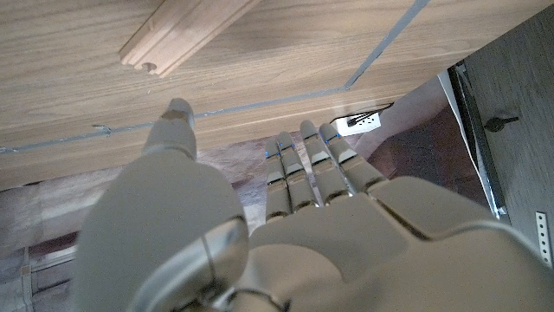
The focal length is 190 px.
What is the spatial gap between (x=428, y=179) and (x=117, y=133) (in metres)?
0.86

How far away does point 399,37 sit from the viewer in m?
0.26

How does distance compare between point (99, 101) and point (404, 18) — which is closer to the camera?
point (404, 18)

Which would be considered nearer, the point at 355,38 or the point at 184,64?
the point at 184,64

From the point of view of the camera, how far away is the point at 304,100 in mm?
400

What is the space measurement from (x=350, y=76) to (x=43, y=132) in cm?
50.7

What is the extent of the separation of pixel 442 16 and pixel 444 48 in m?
0.10

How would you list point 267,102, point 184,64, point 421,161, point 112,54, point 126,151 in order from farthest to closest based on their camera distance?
point 421,161 → point 126,151 → point 267,102 → point 184,64 → point 112,54

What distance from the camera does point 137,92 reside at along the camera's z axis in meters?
0.25

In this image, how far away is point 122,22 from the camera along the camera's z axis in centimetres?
16.0

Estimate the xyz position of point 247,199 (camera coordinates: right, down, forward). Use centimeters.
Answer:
(-7.7, 10.7, 57.7)

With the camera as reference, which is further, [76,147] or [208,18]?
[76,147]

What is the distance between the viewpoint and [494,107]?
1119mm

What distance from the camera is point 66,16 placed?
145mm

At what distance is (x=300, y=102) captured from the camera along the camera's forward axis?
41.1 cm

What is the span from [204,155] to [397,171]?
2.109 feet

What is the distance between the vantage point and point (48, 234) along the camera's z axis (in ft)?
1.83

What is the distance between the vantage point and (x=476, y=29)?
0.932 feet

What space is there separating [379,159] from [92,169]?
0.90 m

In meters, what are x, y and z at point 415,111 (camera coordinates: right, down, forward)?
(0.478, -0.153, 0.647)

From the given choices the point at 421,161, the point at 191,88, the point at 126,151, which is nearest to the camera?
the point at 191,88

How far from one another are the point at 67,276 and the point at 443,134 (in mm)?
1210

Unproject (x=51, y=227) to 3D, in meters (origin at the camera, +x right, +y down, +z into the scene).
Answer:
(-0.645, 0.178, 0.561)
